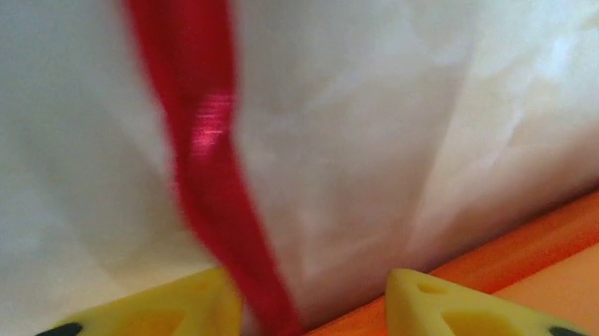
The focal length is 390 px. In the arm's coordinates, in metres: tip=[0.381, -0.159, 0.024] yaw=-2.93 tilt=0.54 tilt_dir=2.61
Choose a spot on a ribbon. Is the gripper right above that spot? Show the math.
Ribbon: at (203, 120)
Going straight down, the gripper lands at: (300, 254)
Error right in the picture ≈ -0.015 m
Error up in the picture ≈ 0.050 m
Picture right, in the arm's axes = (cos(yaw), sin(yaw)) = (cos(-2.93), sin(-2.93)) = (-0.978, -0.210)
Picture up, in the arm's axes = (-sin(yaw), cos(yaw)) = (0.210, -0.978)
Move = error right · picture right + error up · picture up = -0.015 · (-0.978, -0.210) + 0.050 · (0.210, -0.978) = (0.025, -0.046) m
Target = tip + move = (0.381, -0.159) + (0.025, -0.046) = (0.406, -0.205) m
Length of the move = √(0.025² + (-0.046)²) = 0.052 m
Lined up (within 0.02 m)? 0.052 ≥ 0.02, so no
